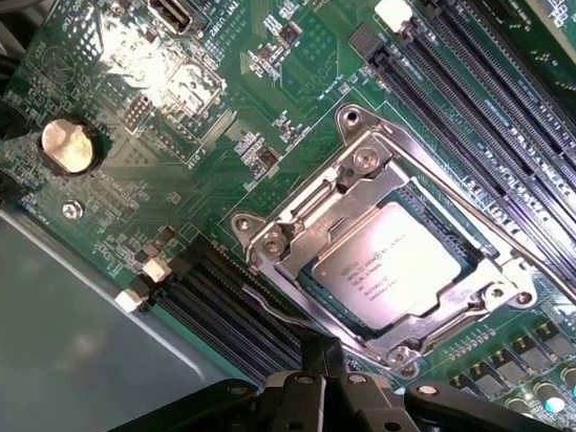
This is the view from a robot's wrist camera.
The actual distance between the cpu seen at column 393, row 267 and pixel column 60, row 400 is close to thirteen centimetres.
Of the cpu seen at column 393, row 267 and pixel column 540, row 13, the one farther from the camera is the cpu seen at column 393, row 267.
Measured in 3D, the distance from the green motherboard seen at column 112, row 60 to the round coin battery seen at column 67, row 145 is four centimetres.
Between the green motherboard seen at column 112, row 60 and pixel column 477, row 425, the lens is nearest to pixel column 477, row 425.
